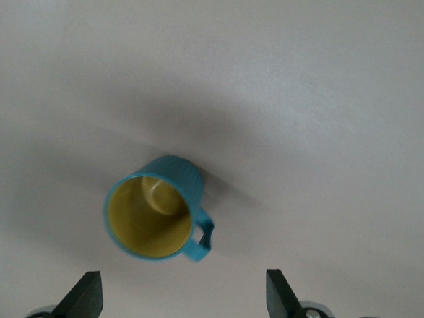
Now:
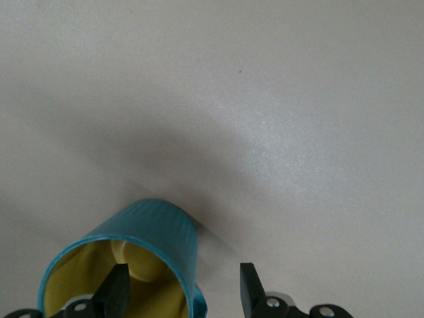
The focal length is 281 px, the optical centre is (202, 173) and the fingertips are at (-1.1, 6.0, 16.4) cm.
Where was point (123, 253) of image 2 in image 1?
[152, 193]
